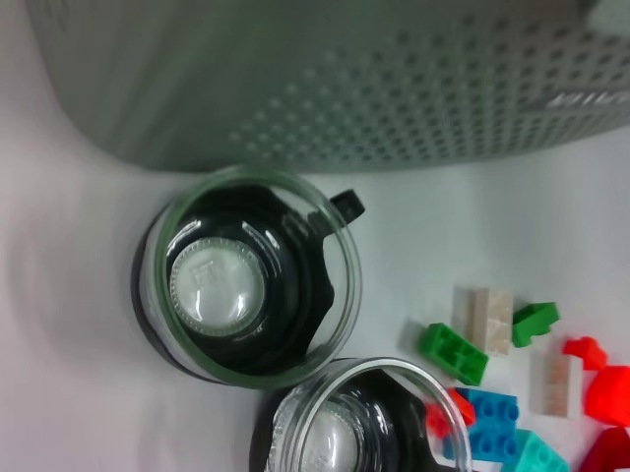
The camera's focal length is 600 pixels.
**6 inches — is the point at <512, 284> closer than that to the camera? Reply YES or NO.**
NO

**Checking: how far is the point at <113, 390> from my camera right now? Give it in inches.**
Looks like 8.4 inches.

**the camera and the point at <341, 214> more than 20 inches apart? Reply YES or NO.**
NO

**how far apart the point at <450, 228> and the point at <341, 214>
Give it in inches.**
About 3.8 inches apart.

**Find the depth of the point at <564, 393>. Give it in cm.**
Depth: 30.2 centimetres.

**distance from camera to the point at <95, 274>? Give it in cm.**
Around 21.9 centimetres.

